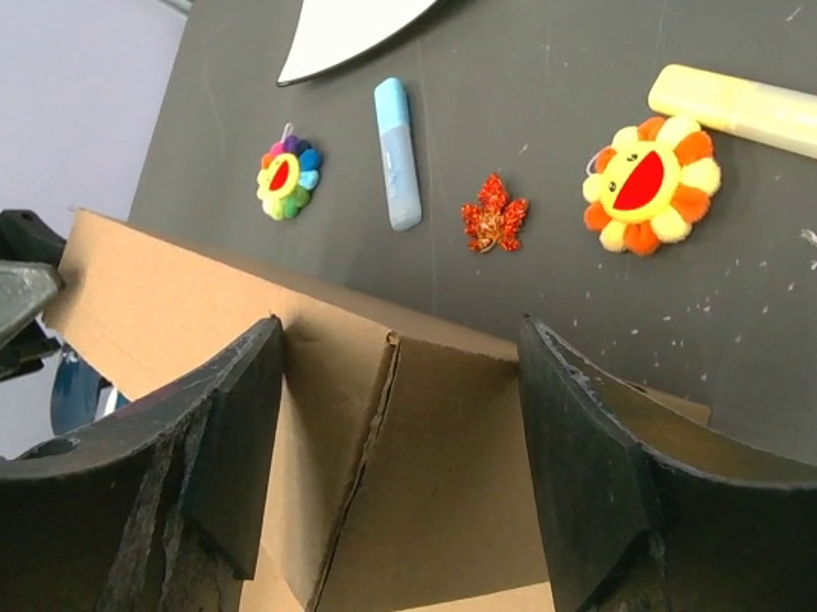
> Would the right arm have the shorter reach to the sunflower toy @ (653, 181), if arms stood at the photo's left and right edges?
Yes
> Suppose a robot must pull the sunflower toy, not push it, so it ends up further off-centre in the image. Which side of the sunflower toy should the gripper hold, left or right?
Right
